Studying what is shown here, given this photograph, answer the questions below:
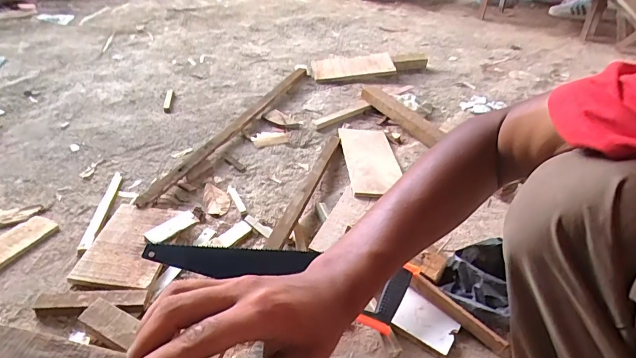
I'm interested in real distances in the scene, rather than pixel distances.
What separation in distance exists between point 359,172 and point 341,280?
2.183 ft

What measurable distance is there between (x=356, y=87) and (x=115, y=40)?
107.9cm

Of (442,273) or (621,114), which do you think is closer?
(621,114)

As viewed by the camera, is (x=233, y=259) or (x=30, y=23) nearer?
(x=233, y=259)

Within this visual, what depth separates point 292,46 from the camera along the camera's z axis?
1.737 meters

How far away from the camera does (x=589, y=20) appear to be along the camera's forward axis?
1.939 meters

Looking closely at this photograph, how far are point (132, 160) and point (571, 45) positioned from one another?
6.501 ft

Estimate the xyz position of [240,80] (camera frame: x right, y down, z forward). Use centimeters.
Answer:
(-28.1, -35.8, 142.0)

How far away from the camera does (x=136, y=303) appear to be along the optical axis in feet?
2.127

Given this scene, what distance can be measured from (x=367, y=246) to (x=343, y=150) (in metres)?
0.752

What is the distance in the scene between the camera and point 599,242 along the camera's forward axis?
24.3 cm

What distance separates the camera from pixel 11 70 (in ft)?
4.528

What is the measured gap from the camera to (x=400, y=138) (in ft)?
3.731

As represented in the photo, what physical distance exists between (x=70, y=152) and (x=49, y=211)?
232 millimetres

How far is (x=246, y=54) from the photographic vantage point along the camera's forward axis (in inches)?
61.85

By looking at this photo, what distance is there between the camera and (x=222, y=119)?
3.870ft

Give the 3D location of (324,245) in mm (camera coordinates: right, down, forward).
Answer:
(13, 125, 730)

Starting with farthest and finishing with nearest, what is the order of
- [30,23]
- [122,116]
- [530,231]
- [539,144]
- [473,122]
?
1. [30,23]
2. [122,116]
3. [473,122]
4. [539,144]
5. [530,231]

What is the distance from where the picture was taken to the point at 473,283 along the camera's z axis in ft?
2.191

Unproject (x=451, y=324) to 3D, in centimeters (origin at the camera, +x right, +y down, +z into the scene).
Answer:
(21.9, 23.9, 64.4)

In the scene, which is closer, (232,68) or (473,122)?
(473,122)

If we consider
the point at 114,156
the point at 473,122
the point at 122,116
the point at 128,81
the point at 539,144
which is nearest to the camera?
the point at 539,144

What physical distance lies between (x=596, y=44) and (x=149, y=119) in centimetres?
195.1
